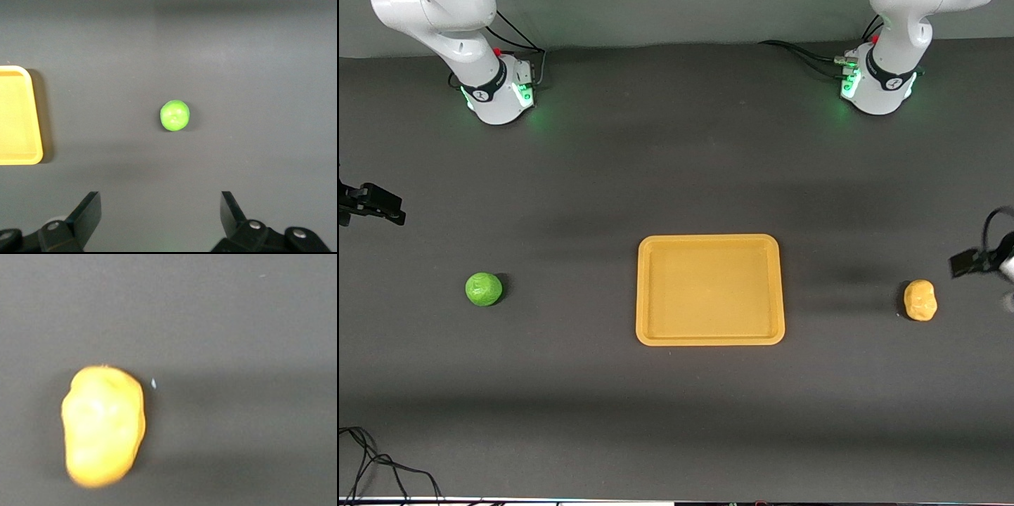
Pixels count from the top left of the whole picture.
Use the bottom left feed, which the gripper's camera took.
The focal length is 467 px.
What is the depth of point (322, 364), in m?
0.376
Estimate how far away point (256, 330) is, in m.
0.371
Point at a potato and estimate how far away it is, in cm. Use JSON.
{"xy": [102, 424], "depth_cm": 33.4}
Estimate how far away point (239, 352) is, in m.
0.375
